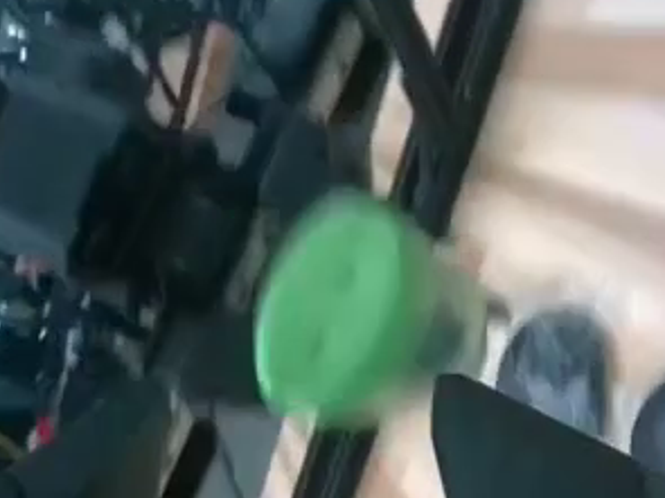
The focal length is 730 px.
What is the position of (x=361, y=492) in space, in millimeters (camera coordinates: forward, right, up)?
(608, 23, -202)

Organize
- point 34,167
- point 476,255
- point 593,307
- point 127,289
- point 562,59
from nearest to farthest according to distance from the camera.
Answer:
1. point 34,167
2. point 127,289
3. point 593,307
4. point 562,59
5. point 476,255

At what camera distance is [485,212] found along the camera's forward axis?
20.74 inches

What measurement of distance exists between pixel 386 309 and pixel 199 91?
5.935 ft

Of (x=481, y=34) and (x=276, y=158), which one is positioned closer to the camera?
(x=276, y=158)

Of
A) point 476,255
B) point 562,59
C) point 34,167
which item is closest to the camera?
point 34,167

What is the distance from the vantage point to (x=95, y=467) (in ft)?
0.237

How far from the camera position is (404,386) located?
0.127 m

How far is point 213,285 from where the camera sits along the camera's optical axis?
224 mm

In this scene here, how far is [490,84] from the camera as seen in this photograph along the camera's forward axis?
0.549 meters

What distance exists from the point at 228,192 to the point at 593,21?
0.326 metres

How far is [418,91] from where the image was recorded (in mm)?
544

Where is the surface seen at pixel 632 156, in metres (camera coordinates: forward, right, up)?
(0.412, 0.157, 0.049)

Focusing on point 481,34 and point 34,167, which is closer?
point 34,167

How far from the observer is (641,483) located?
7.5 centimetres

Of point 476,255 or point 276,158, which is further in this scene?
point 476,255

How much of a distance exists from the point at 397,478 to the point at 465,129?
266 millimetres

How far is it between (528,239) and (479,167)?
0.090 meters

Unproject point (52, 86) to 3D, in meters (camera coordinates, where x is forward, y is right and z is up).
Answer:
(0.193, -0.076, 0.044)

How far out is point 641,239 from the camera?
0.392m

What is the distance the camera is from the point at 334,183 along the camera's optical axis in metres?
0.219

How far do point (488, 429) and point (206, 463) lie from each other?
0.191m

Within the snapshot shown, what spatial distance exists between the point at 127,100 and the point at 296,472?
59.4 centimetres
